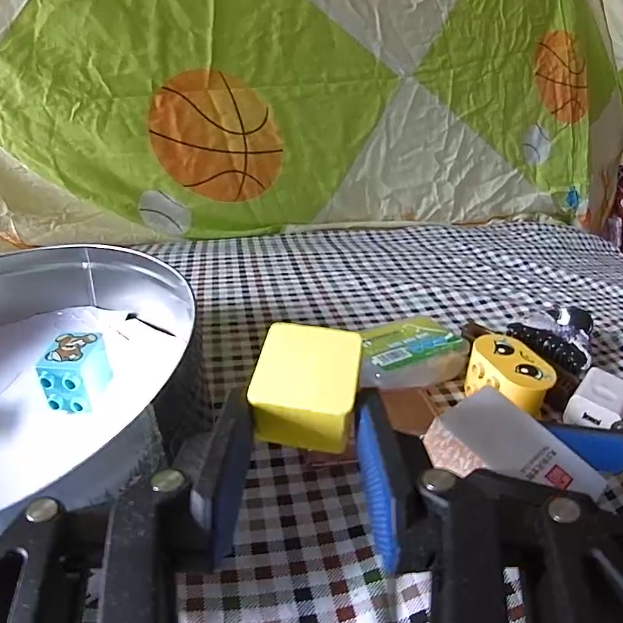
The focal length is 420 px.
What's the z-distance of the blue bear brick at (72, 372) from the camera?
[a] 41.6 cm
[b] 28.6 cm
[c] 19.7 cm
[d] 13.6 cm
[c] 19.7 cm
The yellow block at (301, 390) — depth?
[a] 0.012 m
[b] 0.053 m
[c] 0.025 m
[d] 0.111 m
[d] 0.111 m
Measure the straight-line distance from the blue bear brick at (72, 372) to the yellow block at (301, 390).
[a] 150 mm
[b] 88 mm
[a] 150 mm
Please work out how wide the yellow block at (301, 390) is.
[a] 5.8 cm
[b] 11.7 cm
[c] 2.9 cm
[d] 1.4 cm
[c] 2.9 cm
